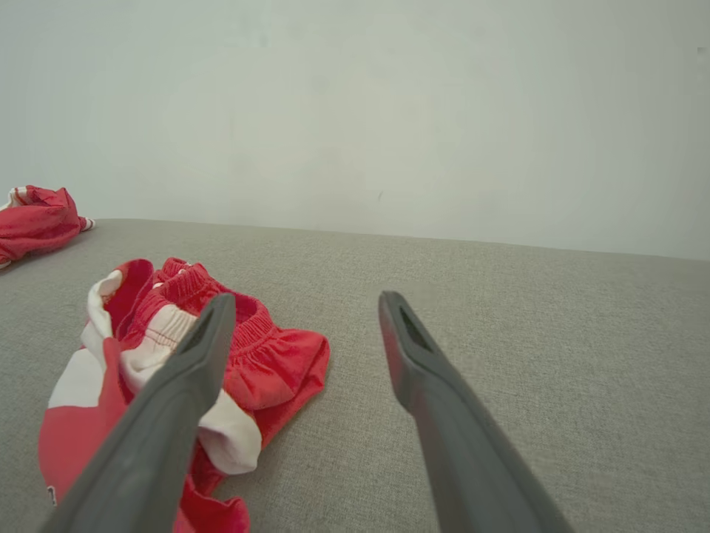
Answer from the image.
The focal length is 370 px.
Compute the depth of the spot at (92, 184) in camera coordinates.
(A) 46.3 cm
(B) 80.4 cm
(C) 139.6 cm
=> B
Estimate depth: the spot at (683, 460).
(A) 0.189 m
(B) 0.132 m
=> A
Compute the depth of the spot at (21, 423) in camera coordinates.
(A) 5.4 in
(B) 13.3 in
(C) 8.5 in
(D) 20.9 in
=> C
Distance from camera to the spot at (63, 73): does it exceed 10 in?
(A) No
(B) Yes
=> B
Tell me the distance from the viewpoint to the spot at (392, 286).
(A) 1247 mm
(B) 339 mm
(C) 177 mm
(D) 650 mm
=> B
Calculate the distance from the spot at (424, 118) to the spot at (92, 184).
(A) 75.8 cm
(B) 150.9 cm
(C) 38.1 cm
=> A
